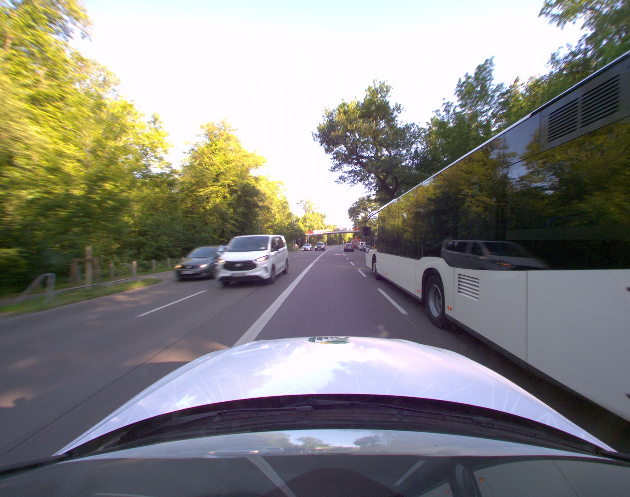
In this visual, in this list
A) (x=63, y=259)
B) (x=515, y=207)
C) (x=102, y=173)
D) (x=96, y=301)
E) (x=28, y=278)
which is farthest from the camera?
(x=63, y=259)

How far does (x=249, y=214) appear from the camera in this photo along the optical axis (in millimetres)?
35986

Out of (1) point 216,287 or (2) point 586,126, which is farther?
(1) point 216,287

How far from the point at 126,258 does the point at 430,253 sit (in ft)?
61.5

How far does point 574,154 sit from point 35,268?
16365mm

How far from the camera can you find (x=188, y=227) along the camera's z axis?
27.6 m

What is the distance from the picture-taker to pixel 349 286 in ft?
28.6

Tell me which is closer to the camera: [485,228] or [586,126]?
[586,126]

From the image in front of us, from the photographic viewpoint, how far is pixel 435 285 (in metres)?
4.50

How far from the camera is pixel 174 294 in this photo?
8.22 metres

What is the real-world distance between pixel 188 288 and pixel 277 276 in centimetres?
327

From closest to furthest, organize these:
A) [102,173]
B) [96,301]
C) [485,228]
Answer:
[485,228], [96,301], [102,173]

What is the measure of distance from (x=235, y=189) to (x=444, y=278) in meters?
29.9

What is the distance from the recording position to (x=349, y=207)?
73.4 metres

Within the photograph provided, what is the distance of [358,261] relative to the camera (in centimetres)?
2098

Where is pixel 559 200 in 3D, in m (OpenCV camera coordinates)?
(2.08, -0.41, 2.03)

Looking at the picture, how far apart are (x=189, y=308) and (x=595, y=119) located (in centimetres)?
728

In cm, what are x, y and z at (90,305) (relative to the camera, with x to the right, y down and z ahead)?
(-618, 153, 722)

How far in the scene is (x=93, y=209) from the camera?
8292 millimetres

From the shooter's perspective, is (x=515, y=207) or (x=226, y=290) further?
(x=226, y=290)

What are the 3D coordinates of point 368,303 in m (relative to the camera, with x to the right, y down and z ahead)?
(1.36, 1.36, 6.24)

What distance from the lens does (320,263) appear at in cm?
1898

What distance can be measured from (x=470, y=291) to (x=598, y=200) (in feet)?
5.84
